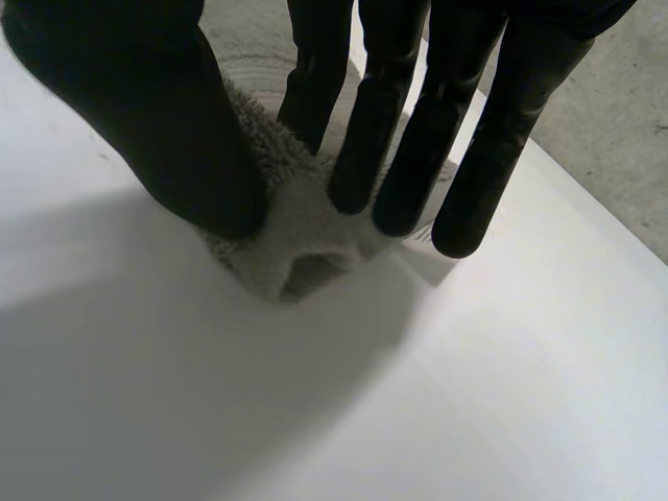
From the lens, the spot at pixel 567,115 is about 55.7 centimetres away.
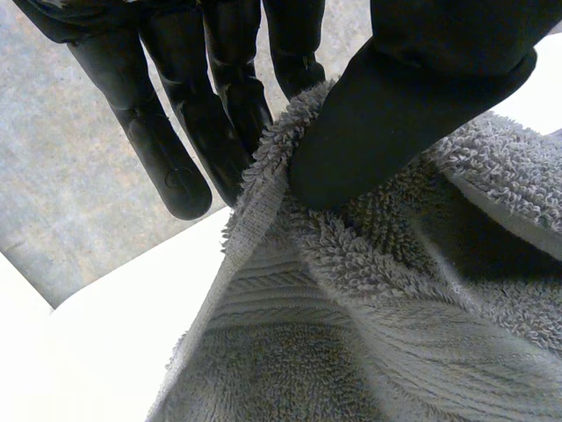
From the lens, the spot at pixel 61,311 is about 63.8 centimetres away.
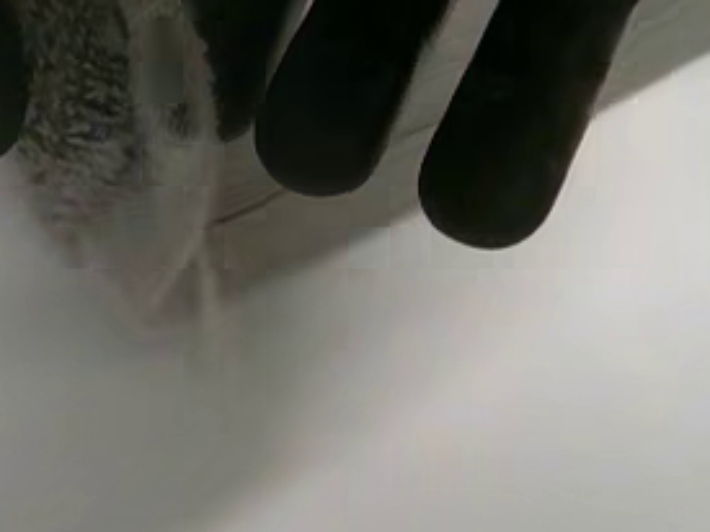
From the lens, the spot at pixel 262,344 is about 37.6 centimetres away.
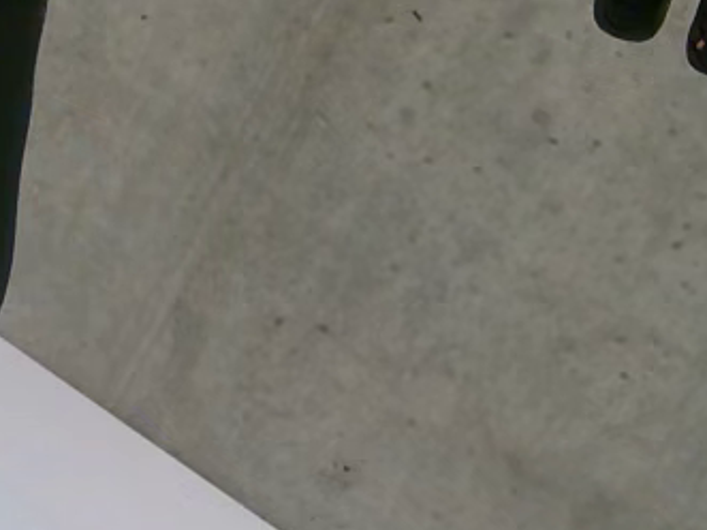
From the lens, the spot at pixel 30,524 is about 55.9 centimetres away.
